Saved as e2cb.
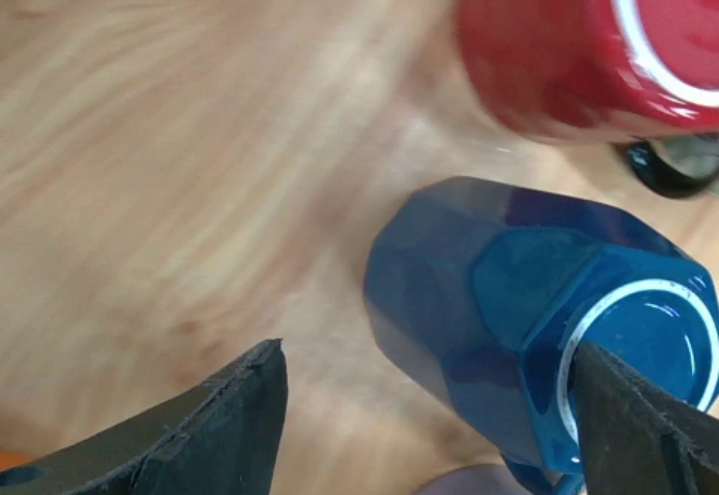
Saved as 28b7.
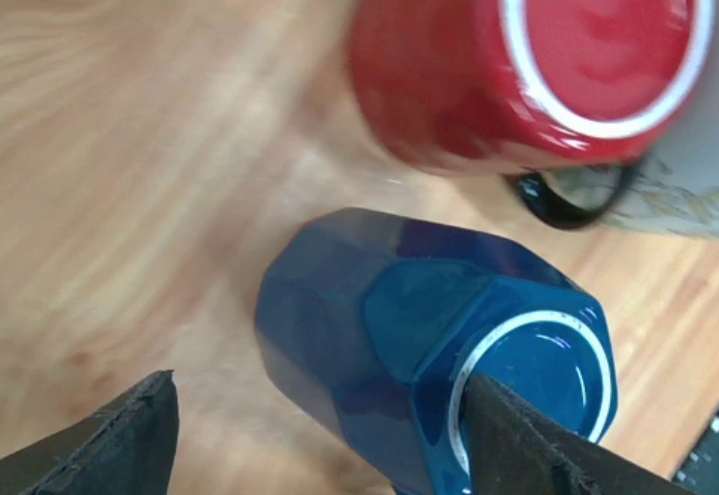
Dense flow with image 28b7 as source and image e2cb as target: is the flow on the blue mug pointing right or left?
right
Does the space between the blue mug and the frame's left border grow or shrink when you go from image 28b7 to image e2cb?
grow
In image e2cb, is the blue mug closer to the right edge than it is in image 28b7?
yes
